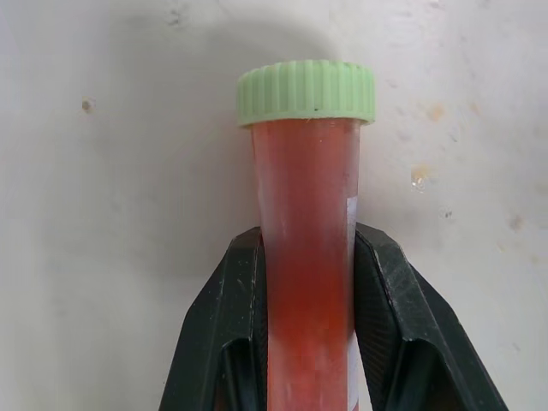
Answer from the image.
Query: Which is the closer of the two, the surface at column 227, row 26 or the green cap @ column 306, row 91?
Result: the green cap @ column 306, row 91
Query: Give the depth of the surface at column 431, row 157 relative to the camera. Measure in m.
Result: 0.102 m
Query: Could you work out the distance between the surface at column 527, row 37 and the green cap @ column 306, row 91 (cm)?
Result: 7.7 cm
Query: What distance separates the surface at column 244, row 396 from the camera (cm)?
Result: 6.4 cm
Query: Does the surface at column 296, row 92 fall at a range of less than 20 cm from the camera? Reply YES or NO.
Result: YES
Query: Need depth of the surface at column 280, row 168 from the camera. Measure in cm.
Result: 7.5 cm
